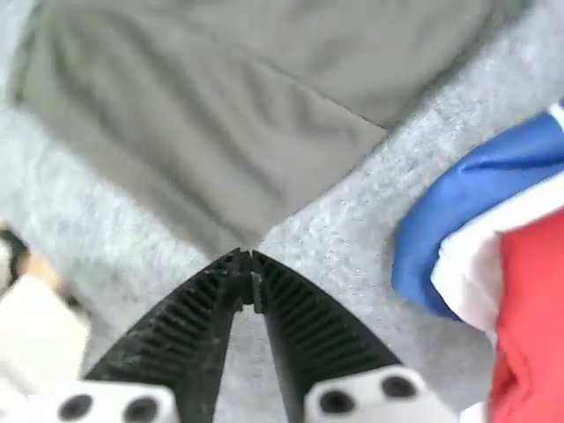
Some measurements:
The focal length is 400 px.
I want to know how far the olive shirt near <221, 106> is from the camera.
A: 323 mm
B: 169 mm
B

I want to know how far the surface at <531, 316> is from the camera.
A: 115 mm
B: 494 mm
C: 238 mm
A

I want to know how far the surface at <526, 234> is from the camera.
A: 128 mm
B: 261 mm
A

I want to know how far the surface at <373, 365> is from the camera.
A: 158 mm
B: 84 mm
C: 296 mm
B

